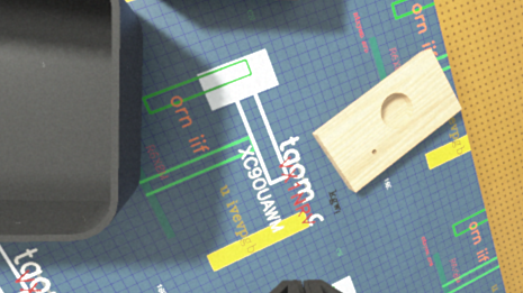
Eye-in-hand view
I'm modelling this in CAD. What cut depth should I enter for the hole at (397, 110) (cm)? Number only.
0.9
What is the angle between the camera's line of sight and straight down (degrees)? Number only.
12
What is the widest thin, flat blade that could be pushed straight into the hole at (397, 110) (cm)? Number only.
3.2
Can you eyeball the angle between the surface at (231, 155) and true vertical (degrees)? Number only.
90
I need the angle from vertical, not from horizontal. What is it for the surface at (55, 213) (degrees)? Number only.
0
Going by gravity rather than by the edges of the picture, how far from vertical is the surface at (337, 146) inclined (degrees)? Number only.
90
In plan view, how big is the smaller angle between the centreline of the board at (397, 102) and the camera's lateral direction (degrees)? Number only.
36
